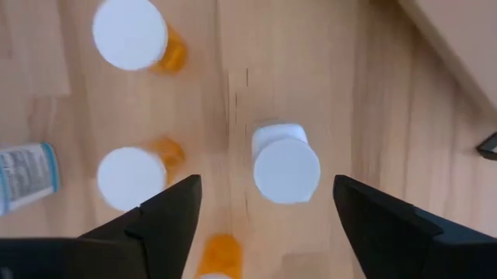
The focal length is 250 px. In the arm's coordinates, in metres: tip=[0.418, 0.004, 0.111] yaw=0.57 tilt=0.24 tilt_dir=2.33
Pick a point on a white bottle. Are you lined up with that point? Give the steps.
White bottle: pixel (286, 168)
Where the gripper would land: (267, 165)
Offset right in the picture ≈ 0.011 m
Offset up in the picture ≈ -0.002 m
Picture right, in the arm's axes = (cos(yaw), sin(yaw)) = (cos(0.57), sin(0.57)) = (0.842, 0.540)
Picture up, in the arm's axes = (-sin(yaw), cos(yaw)) = (-0.540, 0.842)
Move = offset right · picture right + offset up · picture up = 0.011 · (0.842, 0.540) + (-0.002) · (-0.540, 0.842) = (0.010, 0.004) m
Goal = tip + move = (0.418, 0.004) + (0.010, 0.004) = (0.428, 0.008) m
Distance to move = √(0.010² + 0.004²) = 0.011 m
Lined up (within 0.02 m)? 0.011 < 0.02, so yes
